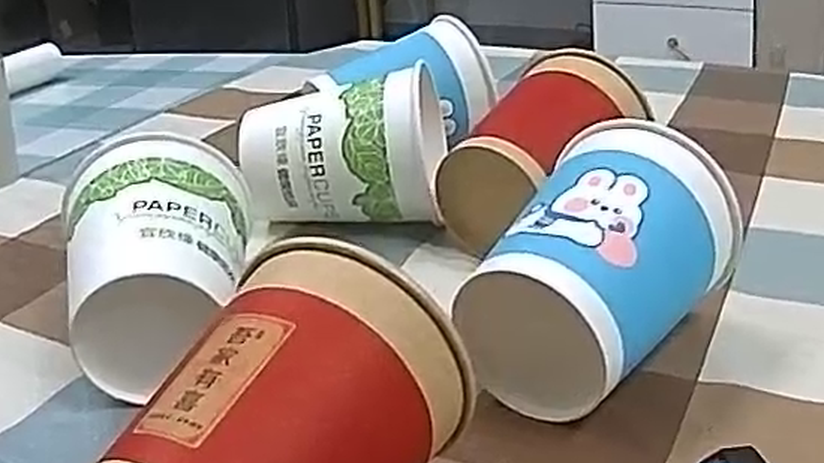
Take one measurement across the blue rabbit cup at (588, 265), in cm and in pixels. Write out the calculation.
Actual size ≈ 6.4 cm
Opposite edges: (526, 200), (662, 342)
Size in the image = √((662 − 526)² + (342 − 200)²) = 197 px
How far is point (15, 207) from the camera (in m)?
0.526
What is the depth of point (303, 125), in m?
0.432
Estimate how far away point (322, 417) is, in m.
0.211
